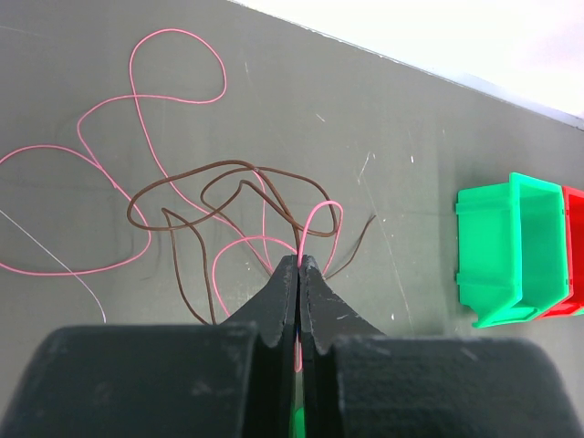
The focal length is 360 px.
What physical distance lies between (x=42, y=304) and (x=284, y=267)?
0.652 ft

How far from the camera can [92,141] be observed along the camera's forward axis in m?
0.256

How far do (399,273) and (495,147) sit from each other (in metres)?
0.279

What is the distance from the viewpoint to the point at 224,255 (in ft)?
0.986

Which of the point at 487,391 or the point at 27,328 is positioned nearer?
the point at 487,391

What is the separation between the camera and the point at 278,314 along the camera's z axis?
85 millimetres

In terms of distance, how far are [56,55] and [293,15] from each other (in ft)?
0.714

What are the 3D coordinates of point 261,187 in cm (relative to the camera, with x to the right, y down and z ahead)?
(-3.2, -2.9, 32.3)

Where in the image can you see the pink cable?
(324, 203)

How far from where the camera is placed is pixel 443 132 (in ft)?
1.533

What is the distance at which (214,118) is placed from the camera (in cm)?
30.6

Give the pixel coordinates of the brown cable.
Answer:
(240, 163)

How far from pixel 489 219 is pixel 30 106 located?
0.458m

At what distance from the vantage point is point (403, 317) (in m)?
0.402

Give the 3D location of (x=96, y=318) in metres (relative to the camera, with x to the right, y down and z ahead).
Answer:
(-0.141, 0.070, 0.248)

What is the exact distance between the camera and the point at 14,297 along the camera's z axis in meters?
0.226

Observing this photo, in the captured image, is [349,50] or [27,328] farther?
[349,50]

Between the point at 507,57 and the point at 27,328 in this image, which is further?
the point at 507,57

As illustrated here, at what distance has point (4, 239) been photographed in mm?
226
